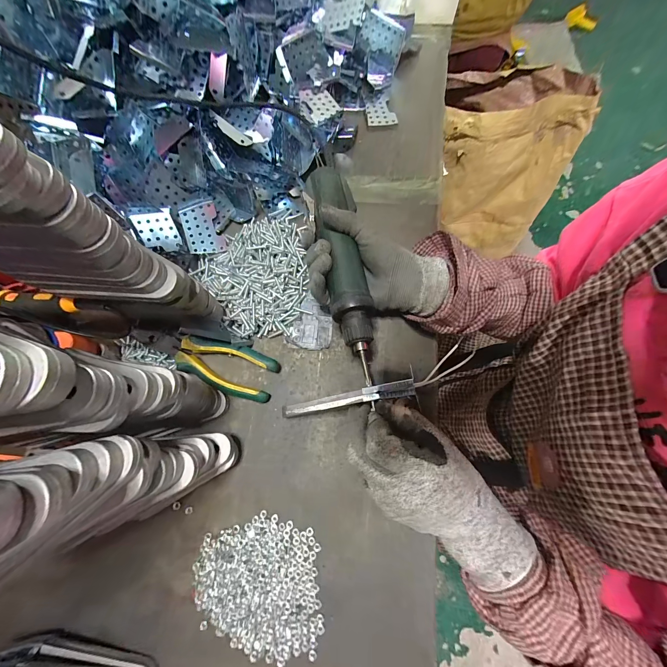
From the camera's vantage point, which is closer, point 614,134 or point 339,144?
point 339,144

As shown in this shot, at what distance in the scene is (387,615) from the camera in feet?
0.838

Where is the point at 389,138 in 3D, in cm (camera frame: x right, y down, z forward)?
(8.3, -28.8, 41.7)

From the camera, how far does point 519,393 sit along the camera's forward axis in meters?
0.327

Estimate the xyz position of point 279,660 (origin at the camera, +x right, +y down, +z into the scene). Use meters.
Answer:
(-0.047, 0.282, 0.245)

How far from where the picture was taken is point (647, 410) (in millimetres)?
206

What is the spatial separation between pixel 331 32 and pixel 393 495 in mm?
608

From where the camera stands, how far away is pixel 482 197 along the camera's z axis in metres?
0.670

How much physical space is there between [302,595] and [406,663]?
104 mm

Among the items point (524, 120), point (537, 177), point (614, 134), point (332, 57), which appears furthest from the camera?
point (614, 134)

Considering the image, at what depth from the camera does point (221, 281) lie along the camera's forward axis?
0.342 meters

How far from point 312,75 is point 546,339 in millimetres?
448

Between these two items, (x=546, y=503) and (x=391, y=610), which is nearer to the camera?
(x=391, y=610)

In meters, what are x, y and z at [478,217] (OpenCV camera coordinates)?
(0.366, -0.293, 0.716)

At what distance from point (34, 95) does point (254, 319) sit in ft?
1.086

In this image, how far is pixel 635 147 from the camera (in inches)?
51.48

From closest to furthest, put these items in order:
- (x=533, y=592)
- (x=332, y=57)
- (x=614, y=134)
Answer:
(x=533, y=592), (x=332, y=57), (x=614, y=134)

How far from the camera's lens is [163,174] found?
33.7cm

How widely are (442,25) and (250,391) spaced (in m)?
0.654

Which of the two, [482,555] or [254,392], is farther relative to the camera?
[254,392]

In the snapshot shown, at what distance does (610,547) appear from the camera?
0.762ft

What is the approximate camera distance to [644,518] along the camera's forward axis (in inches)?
7.64

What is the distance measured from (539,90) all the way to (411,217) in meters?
0.538
